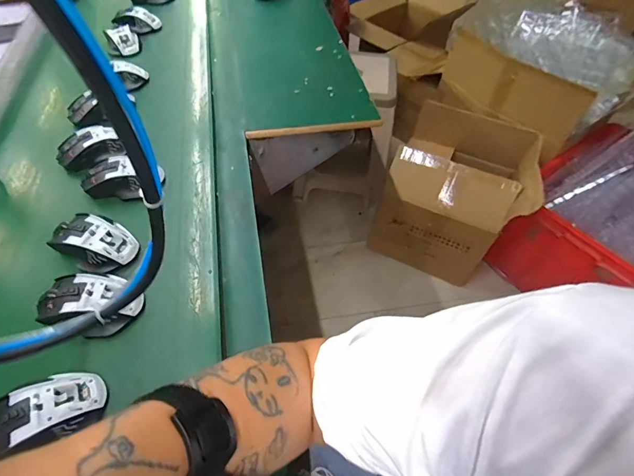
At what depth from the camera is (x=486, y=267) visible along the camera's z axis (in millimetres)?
1399

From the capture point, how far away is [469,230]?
45.23 inches

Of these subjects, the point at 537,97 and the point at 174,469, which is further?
the point at 537,97

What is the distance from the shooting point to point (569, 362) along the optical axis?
0.163 metres

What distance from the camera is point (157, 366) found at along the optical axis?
42.4 centimetres

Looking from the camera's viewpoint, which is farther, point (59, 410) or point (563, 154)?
point (563, 154)

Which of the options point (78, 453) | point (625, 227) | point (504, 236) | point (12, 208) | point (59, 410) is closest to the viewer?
point (78, 453)

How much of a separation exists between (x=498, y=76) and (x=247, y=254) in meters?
1.137

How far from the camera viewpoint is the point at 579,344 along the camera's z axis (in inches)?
6.46

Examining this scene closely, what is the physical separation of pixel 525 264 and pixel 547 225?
7.19 inches

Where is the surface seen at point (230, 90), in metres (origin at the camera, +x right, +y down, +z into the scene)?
(-0.171, -0.287, 0.717)

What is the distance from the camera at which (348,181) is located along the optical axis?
1.479 metres

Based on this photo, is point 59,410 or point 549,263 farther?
point 549,263

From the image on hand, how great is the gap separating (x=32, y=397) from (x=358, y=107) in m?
0.632

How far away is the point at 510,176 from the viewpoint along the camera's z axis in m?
1.282

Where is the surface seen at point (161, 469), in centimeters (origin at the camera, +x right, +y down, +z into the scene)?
(-7.3, 10.9, 17.0)

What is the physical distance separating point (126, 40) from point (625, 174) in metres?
1.380

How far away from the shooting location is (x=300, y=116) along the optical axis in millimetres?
676

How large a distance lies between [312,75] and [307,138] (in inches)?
6.72

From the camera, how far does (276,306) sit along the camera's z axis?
4.181 ft

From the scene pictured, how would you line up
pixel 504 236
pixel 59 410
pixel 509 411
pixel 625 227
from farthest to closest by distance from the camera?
pixel 504 236 > pixel 625 227 > pixel 59 410 > pixel 509 411

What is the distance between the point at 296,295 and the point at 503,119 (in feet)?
3.016

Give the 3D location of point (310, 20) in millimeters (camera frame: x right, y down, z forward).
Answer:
(-20, -537, 924)
